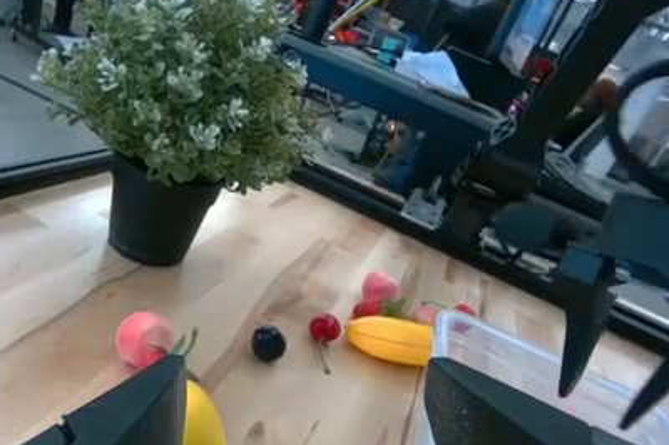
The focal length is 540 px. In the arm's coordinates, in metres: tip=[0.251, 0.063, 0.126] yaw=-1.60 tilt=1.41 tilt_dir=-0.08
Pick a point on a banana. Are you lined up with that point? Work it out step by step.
Banana: at (388, 340)
Where the gripper would land if lowered vertically: below the image
Gap right in the image ≈ 0.146 m
Gap up in the image ≈ 0.270 m
Image right, in the arm's axes = (cos(yaw), sin(yaw)) = (cos(-1.60), sin(-1.60)) = (-0.029, -1.000)
Image up, in the arm's axes = (-sin(yaw), cos(yaw)) = (1.000, -0.029)
Move = gap right · image right + gap up · image up = 0.146 · (-0.029, -1.000) + 0.270 · (1.000, -0.029) = (0.266, -0.154) m
New position = tip + move = (0.251, 0.063) + (0.266, -0.154) = (0.517, -0.091) m
Distance to move = √(0.266² + (-0.154)²) = 0.307 m
Lined up (within 0.02 m)? 0.307 ≥ 0.02, so no
